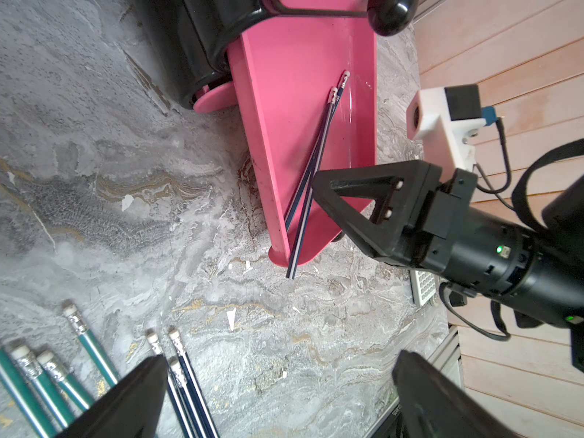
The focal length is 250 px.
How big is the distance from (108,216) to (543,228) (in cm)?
30.8

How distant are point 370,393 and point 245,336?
247 mm

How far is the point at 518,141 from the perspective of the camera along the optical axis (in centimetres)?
51.9

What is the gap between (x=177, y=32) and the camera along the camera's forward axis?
0.579ft

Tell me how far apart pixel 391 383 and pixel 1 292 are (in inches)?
18.97

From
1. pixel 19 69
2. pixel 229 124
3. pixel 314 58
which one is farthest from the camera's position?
pixel 229 124

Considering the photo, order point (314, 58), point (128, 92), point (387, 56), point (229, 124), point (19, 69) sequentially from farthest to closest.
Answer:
point (387, 56) → point (229, 124) → point (314, 58) → point (128, 92) → point (19, 69)

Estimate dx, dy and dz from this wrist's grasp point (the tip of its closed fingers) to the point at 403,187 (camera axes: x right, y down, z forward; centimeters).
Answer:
(8.3, -7.3, 8.4)

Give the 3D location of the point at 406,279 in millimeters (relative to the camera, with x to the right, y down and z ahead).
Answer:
(212, 107, 466)

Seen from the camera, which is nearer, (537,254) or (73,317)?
(73,317)

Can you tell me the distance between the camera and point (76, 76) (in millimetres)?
168

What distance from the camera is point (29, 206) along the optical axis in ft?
0.479

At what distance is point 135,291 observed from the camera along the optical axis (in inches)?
7.07

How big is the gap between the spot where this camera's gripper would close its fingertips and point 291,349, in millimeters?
199

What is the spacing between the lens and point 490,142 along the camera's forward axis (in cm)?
55.1

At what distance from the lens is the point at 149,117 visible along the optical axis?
0.197 metres

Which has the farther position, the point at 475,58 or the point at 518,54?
the point at 475,58

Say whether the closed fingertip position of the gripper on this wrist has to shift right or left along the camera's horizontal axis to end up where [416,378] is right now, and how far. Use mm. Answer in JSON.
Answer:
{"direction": "right", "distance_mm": 43}

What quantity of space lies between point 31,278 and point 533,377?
82.8 centimetres

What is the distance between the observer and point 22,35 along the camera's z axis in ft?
0.495

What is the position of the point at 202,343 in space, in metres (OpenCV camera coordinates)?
(-0.079, 0.102, 0.209)

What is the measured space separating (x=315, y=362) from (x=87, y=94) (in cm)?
33.0

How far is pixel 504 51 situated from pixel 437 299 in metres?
0.496

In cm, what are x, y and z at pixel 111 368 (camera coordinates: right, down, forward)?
(-12.6, 9.7, 16.2)

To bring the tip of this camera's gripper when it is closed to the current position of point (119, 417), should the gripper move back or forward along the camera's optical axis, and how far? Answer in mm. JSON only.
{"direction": "back", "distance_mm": 29}

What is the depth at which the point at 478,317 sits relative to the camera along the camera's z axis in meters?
0.592

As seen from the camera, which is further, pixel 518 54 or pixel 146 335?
pixel 518 54
